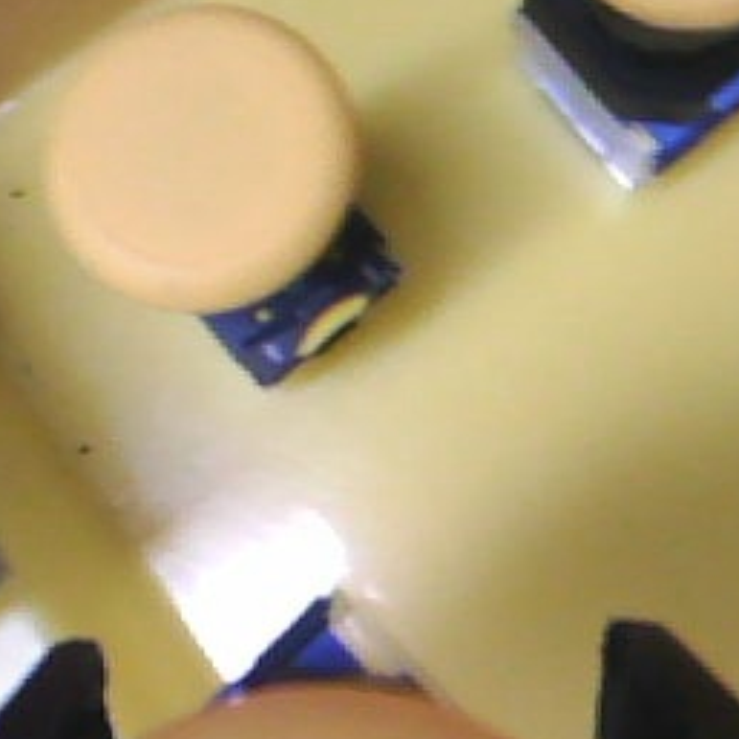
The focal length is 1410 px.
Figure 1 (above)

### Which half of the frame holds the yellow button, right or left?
Left

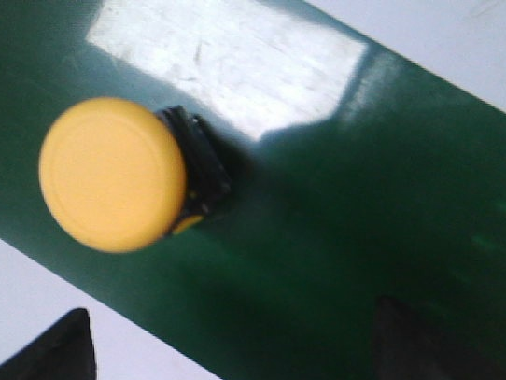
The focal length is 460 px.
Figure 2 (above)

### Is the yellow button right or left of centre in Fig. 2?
Left

